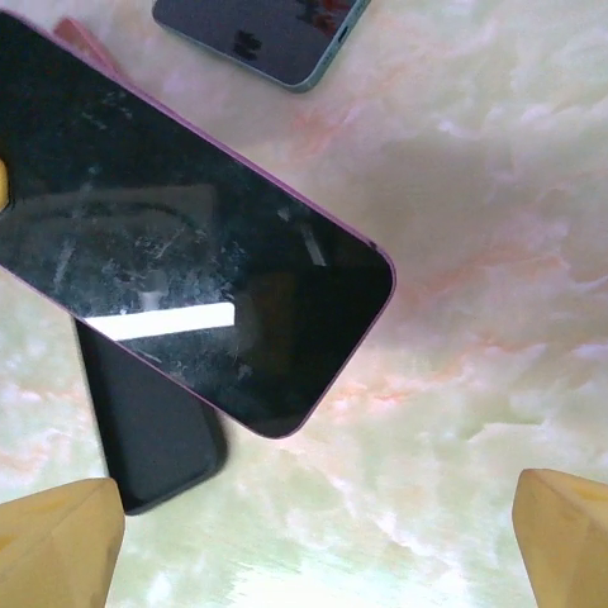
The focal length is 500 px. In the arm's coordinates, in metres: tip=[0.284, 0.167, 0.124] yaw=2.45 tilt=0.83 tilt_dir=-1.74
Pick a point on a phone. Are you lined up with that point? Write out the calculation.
Phone: at (180, 242)
Spot straight below the gripper: (459, 464)
Error right in the image ≈ -0.052 m
Error up in the image ≈ 0.069 m
Image right, in the arm's axes = (cos(yaw), sin(yaw)) = (cos(2.45), sin(2.45)) = (-0.770, 0.638)
Image up, in the arm's axes = (-sin(yaw), cos(yaw)) = (-0.638, -0.770)
Move = error right × image right + error up × image up = -0.052 × (-0.770, 0.638) + 0.069 × (-0.638, -0.770) = (-0.004, -0.086) m
Goal = tip + move = (0.284, 0.167) + (-0.004, -0.086) = (0.280, 0.081) m
Distance to move = √((-0.004)² + (-0.086)²) = 0.086 m
Lined up (within 0.02 m)? 0.086 ≥ 0.02, so no
